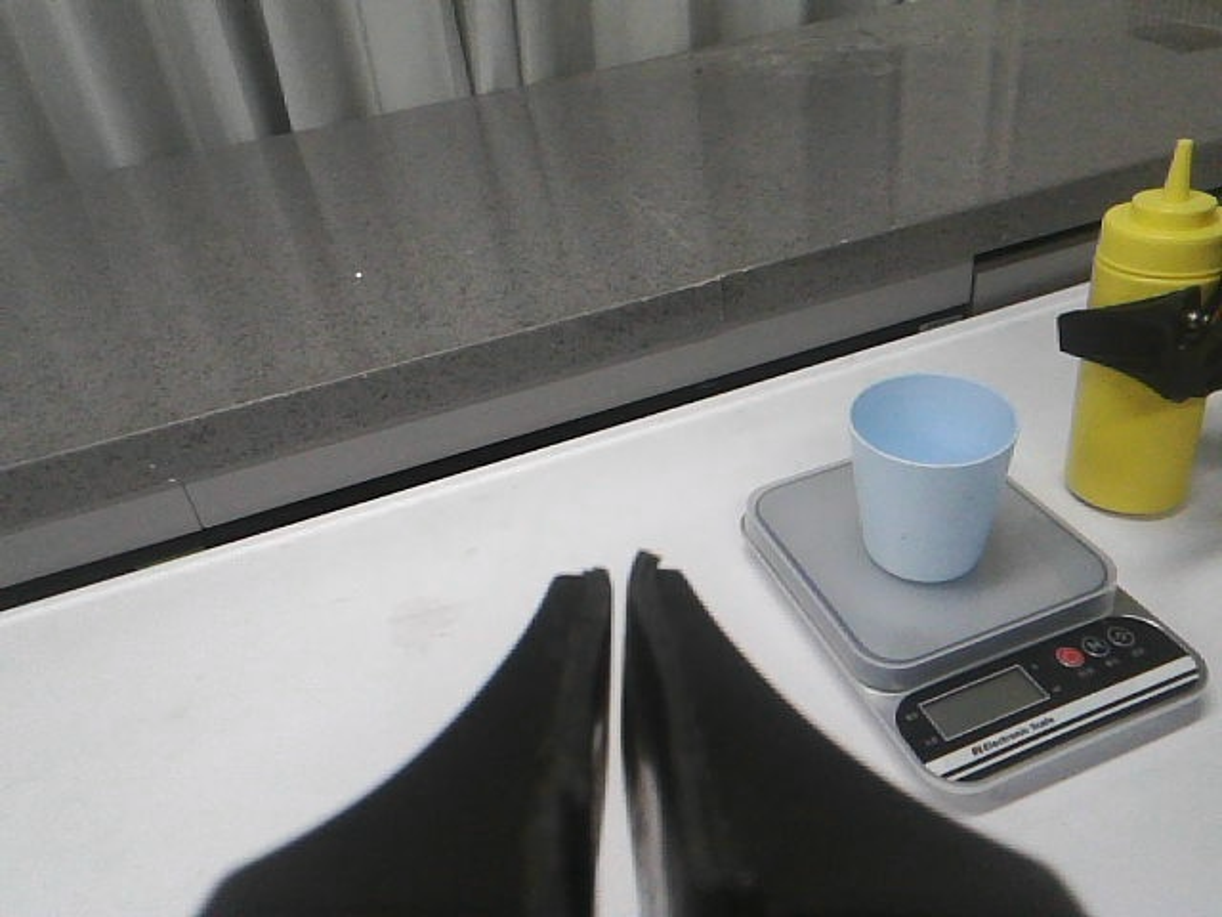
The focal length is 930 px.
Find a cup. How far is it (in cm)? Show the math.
Position in the image: (936, 438)
Edge pixels: (933, 375), (933, 581)
Apparent size = 581 - 375 = 206 px
Actual size ~ 10.1 cm
Distance from the camera = focal length * actual size / apparent size = 930 * 10.1 / 206 = 45.6 cm
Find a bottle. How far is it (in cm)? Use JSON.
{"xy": [1135, 438], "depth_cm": 50.5}
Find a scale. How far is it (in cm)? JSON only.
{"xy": [1012, 673], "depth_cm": 43.2}
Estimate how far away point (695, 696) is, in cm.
8.2
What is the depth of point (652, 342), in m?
0.647
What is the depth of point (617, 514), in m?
0.593
